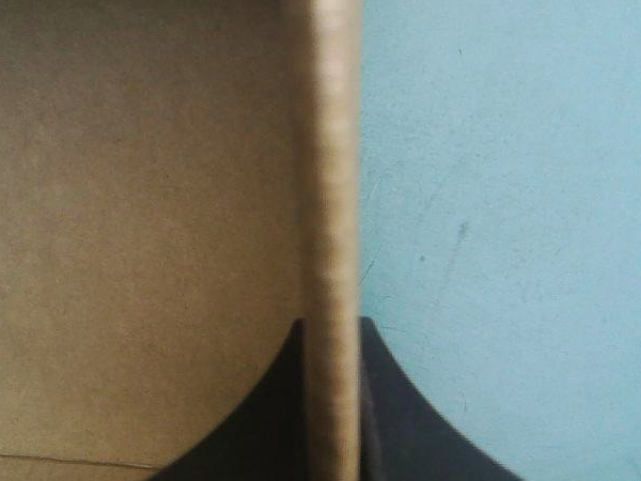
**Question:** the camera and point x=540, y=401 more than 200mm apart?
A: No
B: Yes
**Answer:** B

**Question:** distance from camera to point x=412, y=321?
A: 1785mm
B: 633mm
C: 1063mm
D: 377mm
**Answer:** D

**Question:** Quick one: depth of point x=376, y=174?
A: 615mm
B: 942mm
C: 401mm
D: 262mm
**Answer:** C

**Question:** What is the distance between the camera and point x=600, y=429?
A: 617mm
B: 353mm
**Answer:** B

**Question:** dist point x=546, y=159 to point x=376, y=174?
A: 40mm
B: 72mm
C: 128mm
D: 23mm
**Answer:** C

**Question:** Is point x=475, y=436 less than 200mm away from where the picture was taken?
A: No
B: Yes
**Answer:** A

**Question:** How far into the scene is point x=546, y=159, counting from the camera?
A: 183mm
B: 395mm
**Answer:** B

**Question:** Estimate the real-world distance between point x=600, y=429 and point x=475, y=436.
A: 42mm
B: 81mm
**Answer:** B

